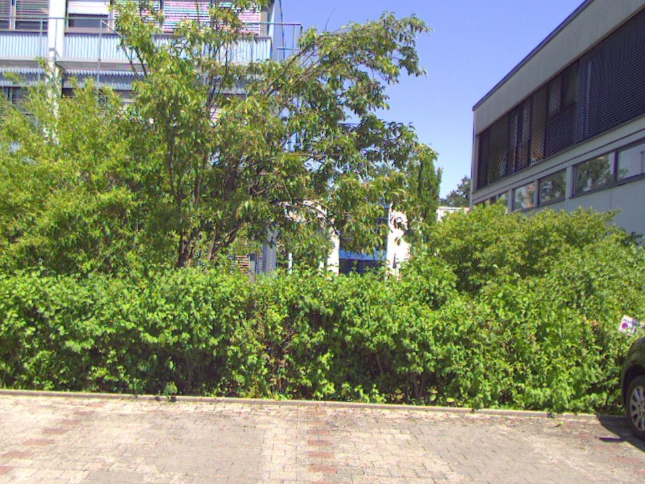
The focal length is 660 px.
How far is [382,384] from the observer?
7809 mm

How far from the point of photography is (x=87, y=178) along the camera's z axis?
8.44m

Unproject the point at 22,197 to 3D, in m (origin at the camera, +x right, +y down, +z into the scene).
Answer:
(-3.96, -0.57, 8.40)

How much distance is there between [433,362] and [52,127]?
226 inches

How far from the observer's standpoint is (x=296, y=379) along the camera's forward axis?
297 inches

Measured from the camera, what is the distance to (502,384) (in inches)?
313

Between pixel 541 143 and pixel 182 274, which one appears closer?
pixel 182 274

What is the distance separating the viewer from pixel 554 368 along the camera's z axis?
308 inches

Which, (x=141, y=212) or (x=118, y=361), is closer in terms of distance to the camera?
(x=118, y=361)

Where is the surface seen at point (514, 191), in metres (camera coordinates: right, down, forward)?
(7.43, -1.86, 26.91)

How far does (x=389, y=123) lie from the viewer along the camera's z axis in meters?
11.2

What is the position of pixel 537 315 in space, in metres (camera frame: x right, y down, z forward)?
(2.46, 0.83, 7.95)

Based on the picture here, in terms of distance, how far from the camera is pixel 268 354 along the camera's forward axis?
7.87m

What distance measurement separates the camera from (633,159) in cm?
1845

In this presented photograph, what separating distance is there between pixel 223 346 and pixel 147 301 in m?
1.02

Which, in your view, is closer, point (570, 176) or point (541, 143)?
point (570, 176)

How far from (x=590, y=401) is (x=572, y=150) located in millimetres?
13942

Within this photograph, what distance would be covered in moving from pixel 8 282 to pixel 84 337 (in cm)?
111

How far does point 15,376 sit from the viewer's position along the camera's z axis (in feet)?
24.9

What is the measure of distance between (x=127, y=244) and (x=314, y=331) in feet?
9.76

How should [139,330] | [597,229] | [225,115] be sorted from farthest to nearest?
[597,229] > [225,115] > [139,330]

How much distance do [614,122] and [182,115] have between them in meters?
13.7

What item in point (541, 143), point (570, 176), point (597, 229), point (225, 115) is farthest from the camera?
point (541, 143)
